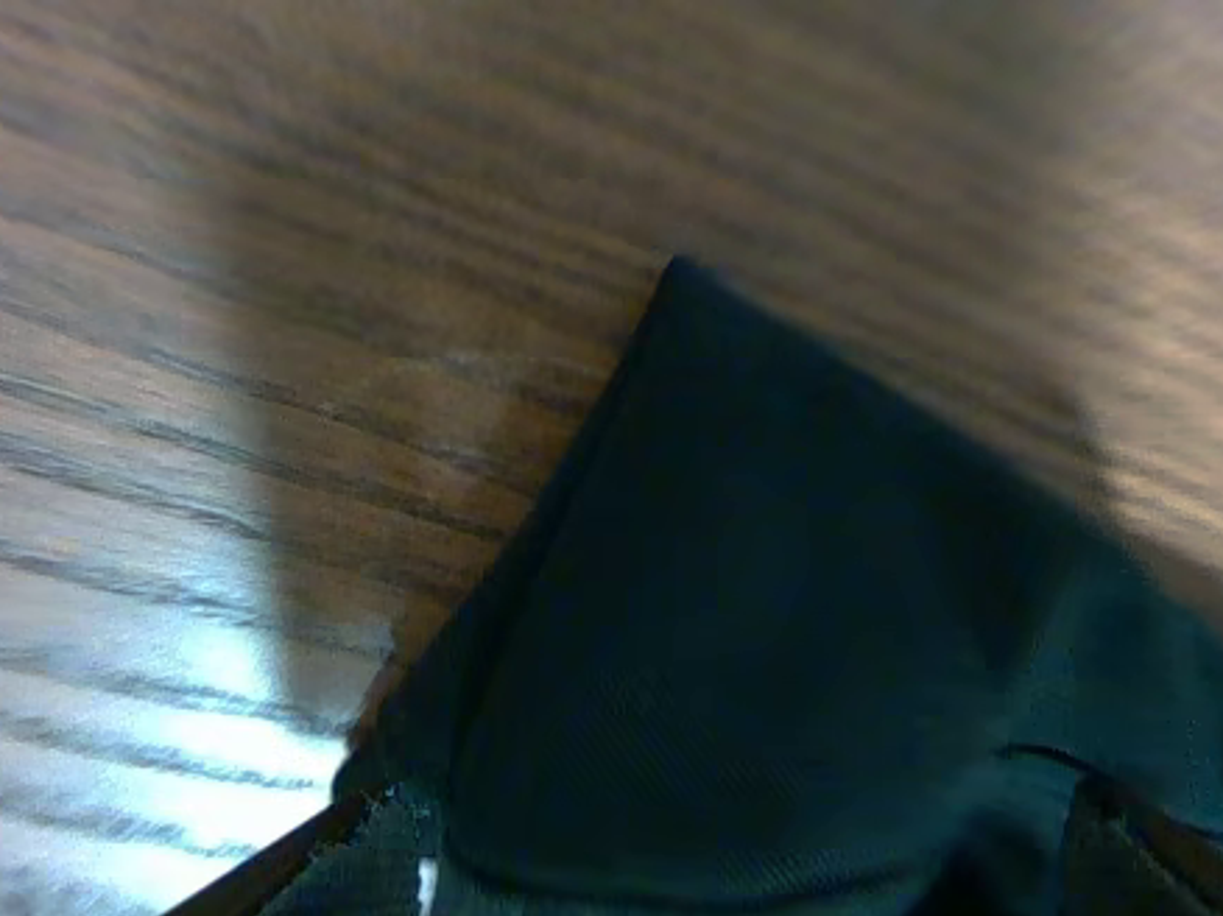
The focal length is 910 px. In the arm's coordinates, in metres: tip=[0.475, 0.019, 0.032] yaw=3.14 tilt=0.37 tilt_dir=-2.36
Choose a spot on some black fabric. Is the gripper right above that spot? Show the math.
Black fabric: at (788, 671)
Going straight down, the gripper lands at: (652, 695)
Error right in the image ≈ 0.020 m
Error up in the image ≈ 0.002 m
Image right, in the arm's axes = (cos(yaw), sin(yaw)) = (cos(3.14), sin(3.14)) = (-1.000, 0.002)
Image up, in the arm's axes = (-sin(yaw), cos(yaw)) = (-0.002, -1.000)
Move = error right · image right + error up · image up = 0.020 · (-1.000, 0.002) + 0.002 · (-0.002, -1.000) = (-0.020, -0.002) m
Target = tip + move = (0.475, 0.019) + (-0.020, -0.002) = (0.455, 0.017) m
Distance to move = √((-0.020)² + (-0.002)²) = 0.02010 m
Lined up (within 0.02 m)? 0.02010 ≥ 0.02, so no
